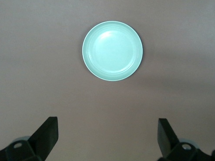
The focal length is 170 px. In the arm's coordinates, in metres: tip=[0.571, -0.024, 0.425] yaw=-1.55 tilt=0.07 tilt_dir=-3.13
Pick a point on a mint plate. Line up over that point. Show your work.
Mint plate: pixel (112, 51)
Where the gripper would land: (116, 61)
Gap right in the image ~ -0.011 m
Gap up in the image ~ 0.035 m
Image right, in the arm's axes = (cos(yaw), sin(yaw)) = (cos(-1.55), sin(-1.55)) = (0.021, -1.000)
Image up, in the arm's axes = (-sin(yaw), cos(yaw)) = (1.000, 0.021)
Move = gap right * image right + gap up * image up = -0.011 * (0.021, -1.000) + 0.035 * (1.000, 0.021) = (0.035, 0.012) m
New position = tip + move = (0.571, -0.024) + (0.035, 0.012) = (0.606, -0.012) m
Length of the move = sqrt(0.035**2 + 0.012**2) = 0.037 m
Lined up to begin with (within 0.02 m)? 0.037 >= 0.02, so no
